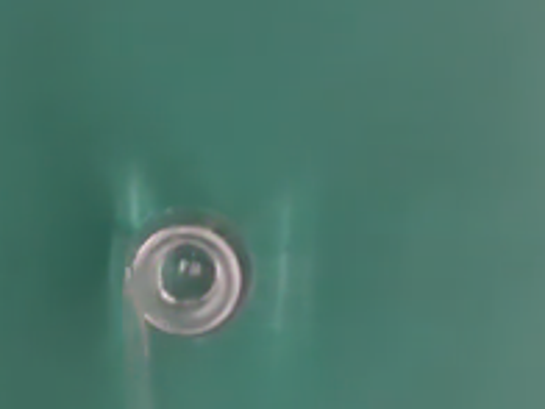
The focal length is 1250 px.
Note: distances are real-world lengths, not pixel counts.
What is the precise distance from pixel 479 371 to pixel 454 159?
0.082 meters

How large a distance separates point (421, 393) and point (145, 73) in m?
0.164

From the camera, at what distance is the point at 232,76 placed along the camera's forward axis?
0.489m

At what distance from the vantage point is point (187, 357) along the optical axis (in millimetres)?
490

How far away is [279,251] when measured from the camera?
0.491 m

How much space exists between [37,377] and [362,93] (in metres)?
0.169

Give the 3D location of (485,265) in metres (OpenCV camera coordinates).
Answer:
(0.081, 0.024, 0.493)

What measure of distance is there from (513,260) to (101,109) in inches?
6.66

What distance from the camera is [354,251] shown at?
0.492m

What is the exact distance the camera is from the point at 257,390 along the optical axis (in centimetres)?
49.2

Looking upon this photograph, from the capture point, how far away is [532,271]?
1.621 feet

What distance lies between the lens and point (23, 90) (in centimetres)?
48.6

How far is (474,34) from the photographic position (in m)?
0.492

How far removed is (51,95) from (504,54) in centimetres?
17.5

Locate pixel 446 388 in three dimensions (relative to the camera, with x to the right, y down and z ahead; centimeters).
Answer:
(6.7, 7.1, 49.4)

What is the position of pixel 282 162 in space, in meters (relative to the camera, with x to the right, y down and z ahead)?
(0.004, -0.016, 0.490)

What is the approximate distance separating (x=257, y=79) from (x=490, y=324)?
0.428 ft

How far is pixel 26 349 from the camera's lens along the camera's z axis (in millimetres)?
488
